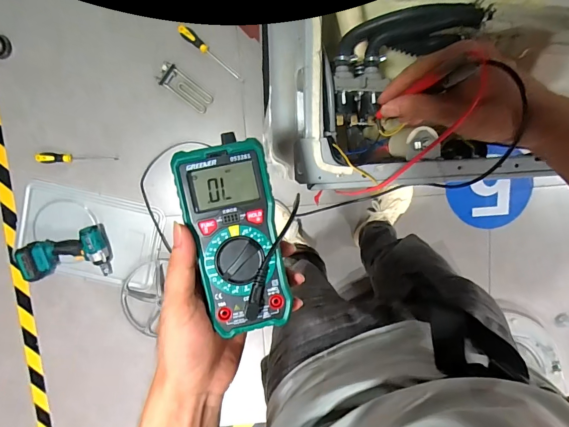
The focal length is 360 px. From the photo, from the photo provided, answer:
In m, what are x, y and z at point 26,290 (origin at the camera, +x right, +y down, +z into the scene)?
(-0.821, 0.246, 1.147)

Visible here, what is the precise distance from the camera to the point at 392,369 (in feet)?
1.082

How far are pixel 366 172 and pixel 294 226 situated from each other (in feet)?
2.492

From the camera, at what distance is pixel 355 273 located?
1194 millimetres

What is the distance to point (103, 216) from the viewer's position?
116.5 cm

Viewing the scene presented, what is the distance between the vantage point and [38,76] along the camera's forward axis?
43.48 inches

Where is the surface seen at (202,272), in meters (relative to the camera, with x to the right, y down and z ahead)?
(-0.058, 0.042, 0.254)

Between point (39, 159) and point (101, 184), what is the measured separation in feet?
0.595

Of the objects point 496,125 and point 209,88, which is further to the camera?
point 209,88

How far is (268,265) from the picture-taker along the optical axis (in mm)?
260

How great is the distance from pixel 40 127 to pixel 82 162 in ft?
0.519

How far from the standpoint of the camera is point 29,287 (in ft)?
3.754

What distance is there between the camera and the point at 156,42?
108.6 centimetres

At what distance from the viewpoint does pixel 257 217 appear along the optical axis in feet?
0.839

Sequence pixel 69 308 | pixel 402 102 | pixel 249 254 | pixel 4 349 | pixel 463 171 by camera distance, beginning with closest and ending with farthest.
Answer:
pixel 249 254, pixel 402 102, pixel 463 171, pixel 69 308, pixel 4 349

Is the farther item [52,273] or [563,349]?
[563,349]

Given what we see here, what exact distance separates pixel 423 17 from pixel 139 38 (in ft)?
3.224

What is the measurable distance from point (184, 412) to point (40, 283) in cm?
113.6

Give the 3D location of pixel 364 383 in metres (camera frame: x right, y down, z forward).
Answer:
(0.072, 0.154, 0.327)

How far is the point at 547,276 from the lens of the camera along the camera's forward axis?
1232 millimetres

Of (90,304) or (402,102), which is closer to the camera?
(402,102)

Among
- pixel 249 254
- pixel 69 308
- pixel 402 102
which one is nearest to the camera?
pixel 249 254

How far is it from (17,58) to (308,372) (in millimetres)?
1253
